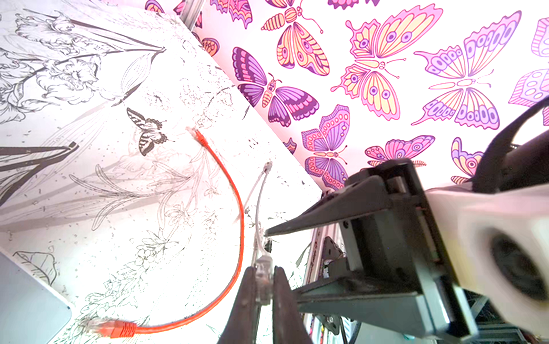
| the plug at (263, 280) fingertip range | 0.8 centimeters. |
